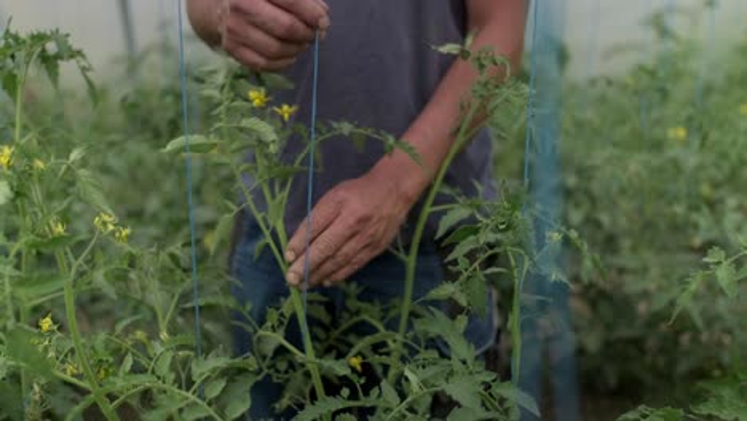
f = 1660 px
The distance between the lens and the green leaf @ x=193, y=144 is 1.77 m.
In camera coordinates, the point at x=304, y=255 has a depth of 1.93 m.
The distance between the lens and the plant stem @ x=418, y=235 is 2.01 m.
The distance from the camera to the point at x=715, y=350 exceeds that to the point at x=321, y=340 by 0.50 m.
